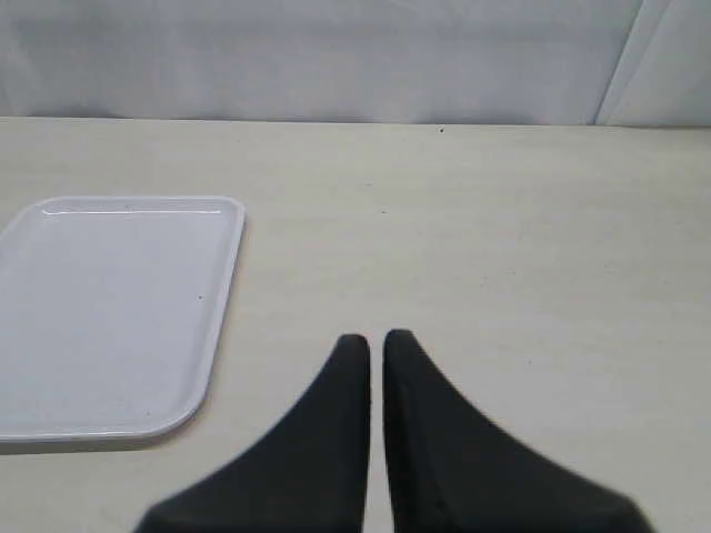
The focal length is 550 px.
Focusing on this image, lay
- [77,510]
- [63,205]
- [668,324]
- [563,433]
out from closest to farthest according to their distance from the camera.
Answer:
[77,510] → [563,433] → [668,324] → [63,205]

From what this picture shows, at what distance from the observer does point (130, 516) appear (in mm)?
272

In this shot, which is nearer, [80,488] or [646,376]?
[80,488]

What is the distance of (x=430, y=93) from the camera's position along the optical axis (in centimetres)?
64.1

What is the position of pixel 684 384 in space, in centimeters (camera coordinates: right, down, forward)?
(20.7, 8.8, 34.6)

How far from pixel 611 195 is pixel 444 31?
0.246 m

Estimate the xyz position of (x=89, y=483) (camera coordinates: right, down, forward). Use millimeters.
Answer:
(-137, 124, 286)

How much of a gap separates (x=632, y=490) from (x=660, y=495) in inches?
0.53

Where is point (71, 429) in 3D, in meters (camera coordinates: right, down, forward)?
(-0.158, 0.104, 0.309)

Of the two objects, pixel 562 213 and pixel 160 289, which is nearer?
pixel 160 289

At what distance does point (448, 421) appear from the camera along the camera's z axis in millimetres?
81

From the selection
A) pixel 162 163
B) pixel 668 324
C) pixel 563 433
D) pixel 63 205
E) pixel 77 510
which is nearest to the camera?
pixel 77 510

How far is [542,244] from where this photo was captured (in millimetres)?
466

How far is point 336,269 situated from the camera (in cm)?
43.3

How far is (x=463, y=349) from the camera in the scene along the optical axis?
366mm

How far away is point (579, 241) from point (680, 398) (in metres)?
0.164

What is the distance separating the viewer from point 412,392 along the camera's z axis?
0.299 ft

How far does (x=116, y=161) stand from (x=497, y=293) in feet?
1.350

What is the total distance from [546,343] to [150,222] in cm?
33.8

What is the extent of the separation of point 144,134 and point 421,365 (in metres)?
0.603

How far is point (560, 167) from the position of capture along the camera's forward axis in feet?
1.908

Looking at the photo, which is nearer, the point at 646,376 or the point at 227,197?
the point at 646,376

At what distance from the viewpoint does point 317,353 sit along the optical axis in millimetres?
360
